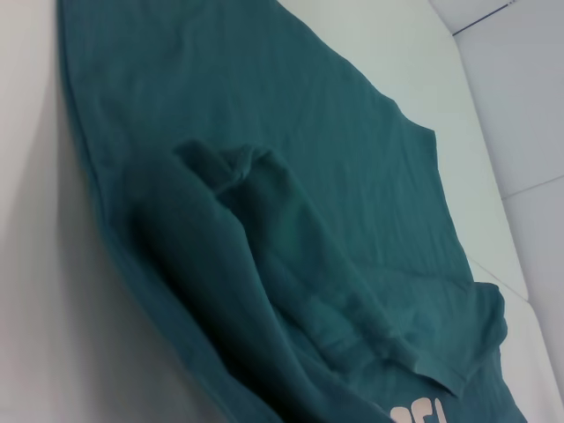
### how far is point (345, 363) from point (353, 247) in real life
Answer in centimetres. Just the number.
10.5

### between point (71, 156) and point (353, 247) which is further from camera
point (353, 247)

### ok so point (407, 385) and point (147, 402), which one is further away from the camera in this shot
point (407, 385)

